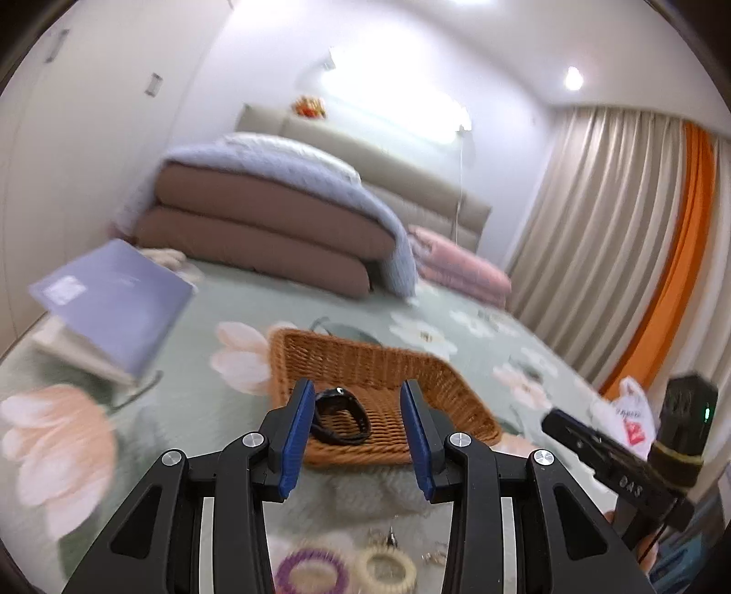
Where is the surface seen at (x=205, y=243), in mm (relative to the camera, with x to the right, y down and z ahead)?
(-349, -155, 555)

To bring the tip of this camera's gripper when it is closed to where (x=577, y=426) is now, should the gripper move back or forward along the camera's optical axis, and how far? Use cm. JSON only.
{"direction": "forward", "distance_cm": 2.5}

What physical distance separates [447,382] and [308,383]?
35.5cm

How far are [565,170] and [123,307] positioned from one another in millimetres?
2730

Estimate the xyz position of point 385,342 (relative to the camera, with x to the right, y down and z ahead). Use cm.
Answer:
(5.4, 6.1, 58.5)

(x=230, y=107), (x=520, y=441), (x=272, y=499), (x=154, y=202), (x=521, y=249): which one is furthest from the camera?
(x=521, y=249)

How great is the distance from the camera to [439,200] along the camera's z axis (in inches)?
71.22

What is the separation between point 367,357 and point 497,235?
2.29 metres

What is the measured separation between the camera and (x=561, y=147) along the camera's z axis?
171.5 centimetres

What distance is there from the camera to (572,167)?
5.216 ft

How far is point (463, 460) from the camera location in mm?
70

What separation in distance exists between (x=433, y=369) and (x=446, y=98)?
2143 millimetres

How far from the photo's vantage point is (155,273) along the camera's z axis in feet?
1.23

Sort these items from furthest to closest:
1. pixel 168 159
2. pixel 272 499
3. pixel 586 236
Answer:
pixel 586 236
pixel 168 159
pixel 272 499

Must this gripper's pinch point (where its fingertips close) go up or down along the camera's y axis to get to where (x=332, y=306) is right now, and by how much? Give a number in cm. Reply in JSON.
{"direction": "up", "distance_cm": 4.8}

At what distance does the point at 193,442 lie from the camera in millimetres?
216

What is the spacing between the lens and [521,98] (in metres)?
1.66

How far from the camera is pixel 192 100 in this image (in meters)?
1.24

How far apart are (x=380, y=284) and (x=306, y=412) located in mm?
840

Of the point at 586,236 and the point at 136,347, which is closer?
the point at 136,347

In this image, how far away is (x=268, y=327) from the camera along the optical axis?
1.500ft

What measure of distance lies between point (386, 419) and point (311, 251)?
455 mm

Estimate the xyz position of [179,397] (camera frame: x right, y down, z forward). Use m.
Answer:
(-0.197, 0.092, 0.253)

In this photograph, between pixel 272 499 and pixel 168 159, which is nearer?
pixel 272 499

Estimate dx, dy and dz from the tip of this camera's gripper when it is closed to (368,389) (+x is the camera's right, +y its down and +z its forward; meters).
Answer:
(0.012, 0.076, 0.263)

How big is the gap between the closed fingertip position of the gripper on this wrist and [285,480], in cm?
6.6

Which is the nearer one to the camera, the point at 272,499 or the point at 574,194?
the point at 272,499
